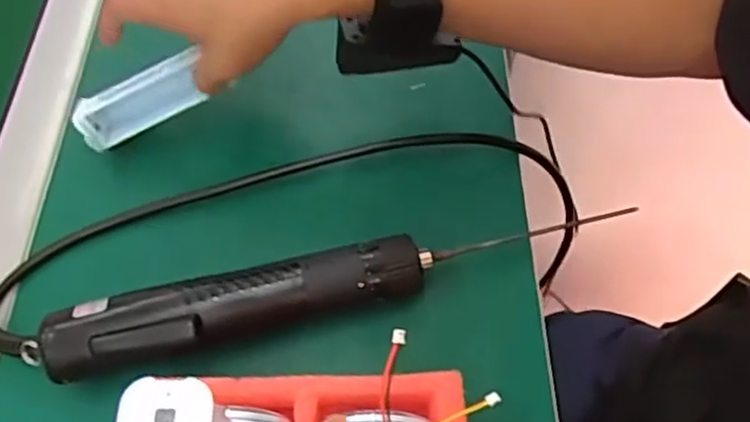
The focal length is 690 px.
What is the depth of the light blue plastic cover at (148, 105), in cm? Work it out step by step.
Opposite edges: (71, 119), (197, 60)
Physical size parallel to the image plane ≈ 8.7 cm
Size in pixels = √((197 - 71)² + (119 - 60)²) = 139 px
Distance from the camera = focal length · physical size / size in pixels = 690 · 8.7 / 139 = 43.2 cm
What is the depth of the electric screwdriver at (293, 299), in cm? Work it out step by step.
Opposite edges: (39, 355), (558, 227)
Physical size parallel to the image plane ≈ 29.0 cm
Size in pixels = √((558 - 39)² + (355 - 227)²) = 535 px
Distance from the camera = focal length · physical size / size in pixels = 690 · 29.0 / 535 = 37.4 cm
